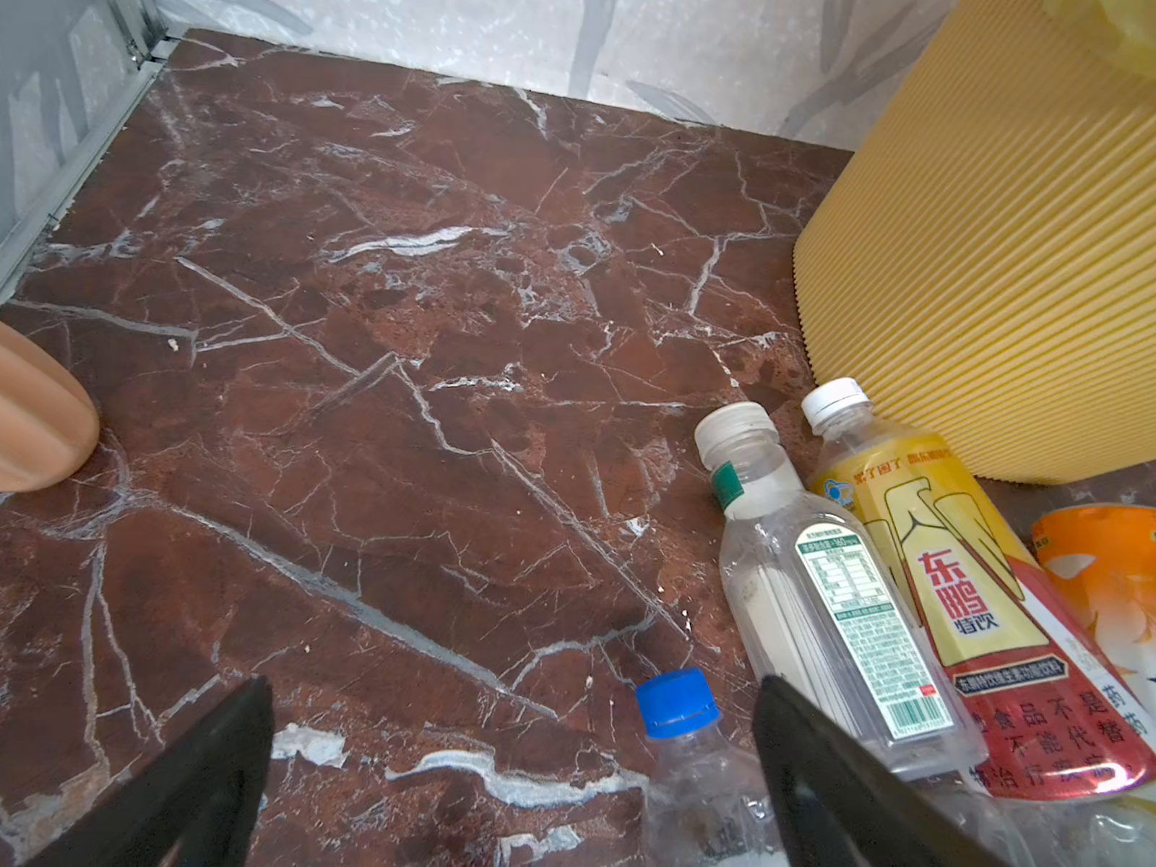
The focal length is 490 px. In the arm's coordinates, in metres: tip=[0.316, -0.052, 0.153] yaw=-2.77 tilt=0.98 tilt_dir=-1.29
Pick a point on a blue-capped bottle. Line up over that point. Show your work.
Blue-capped bottle: pixel (709, 817)
Going straight down, the gripper lands at: (464, 717)
Offset right in the picture ≈ 0.086 m
Offset up in the picture ≈ -0.030 m
Picture right, in the arm's axes = (cos(yaw), sin(yaw)) = (cos(-2.77), sin(-2.77)) = (-0.932, -0.363)
Picture up, in the arm's axes = (-sin(yaw), cos(yaw)) = (0.363, -0.932)
Move = offset right × picture right + offset up × picture up = 0.086 × (-0.932, -0.363) + (-0.030) × (0.363, -0.932) = (-0.091, -0.003) m
New position = tip + move = (0.316, -0.052) + (-0.091, -0.003) = (0.225, -0.055) m
Length of the move = √((-0.091)² + (-0.003)²) = 0.091 m
Lined up before moving (within 0.02 m)? 0.091 ≥ 0.02, so no
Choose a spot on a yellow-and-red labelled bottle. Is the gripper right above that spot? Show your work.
Yellow-and-red labelled bottle: pixel (1075, 742)
Going straight down, the gripper lands at: (464, 717)
Offset right in the picture ≈ 0.224 m
Offset up in the picture ≈ -0.010 m
Picture right, in the arm's axes = (cos(yaw), sin(yaw)) = (cos(-2.77), sin(-2.77)) = (-0.932, -0.363)
Picture up, in the arm's axes = (-sin(yaw), cos(yaw)) = (0.363, -0.932)
Move = offset right × picture right + offset up × picture up = 0.224 × (-0.932, -0.363) + (-0.010) × (0.363, -0.932) = (-0.212, -0.072) m
New position = tip + move = (0.316, -0.052) + (-0.212, -0.072) = (0.104, -0.124) m
Length of the move = √((-0.212)² + (-0.072)²) = 0.224 m
Lined up (within 0.02 m)? 0.224 ≥ 0.02, so no
